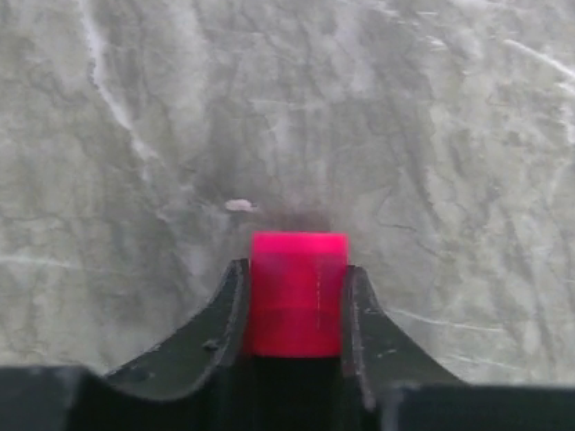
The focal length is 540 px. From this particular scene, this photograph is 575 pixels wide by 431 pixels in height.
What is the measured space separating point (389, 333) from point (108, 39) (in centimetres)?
12.1

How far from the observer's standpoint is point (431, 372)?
0.075 metres

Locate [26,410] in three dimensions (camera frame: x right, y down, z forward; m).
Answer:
(-0.020, 0.015, 0.043)

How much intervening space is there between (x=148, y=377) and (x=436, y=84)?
12.8cm

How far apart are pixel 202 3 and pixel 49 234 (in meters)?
0.081

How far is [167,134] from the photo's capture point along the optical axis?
160mm

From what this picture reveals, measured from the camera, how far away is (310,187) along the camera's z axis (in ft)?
0.527

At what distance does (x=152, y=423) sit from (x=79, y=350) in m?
0.102

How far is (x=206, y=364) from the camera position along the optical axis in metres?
0.090

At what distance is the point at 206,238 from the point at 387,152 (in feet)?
0.195

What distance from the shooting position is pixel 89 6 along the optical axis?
0.163m

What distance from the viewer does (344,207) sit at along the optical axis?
160mm

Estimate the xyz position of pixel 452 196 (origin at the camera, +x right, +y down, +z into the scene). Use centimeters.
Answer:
(5.1, -0.6, 16.2)

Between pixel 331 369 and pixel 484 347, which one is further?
pixel 484 347

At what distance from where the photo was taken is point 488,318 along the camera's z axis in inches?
6.26

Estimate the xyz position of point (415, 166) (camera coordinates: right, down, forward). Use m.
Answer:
(0.039, -0.015, 0.163)

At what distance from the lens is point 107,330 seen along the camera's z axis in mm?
154

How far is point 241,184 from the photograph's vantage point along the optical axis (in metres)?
0.160

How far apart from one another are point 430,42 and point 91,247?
0.390 feet

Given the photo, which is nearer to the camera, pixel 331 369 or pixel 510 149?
pixel 331 369
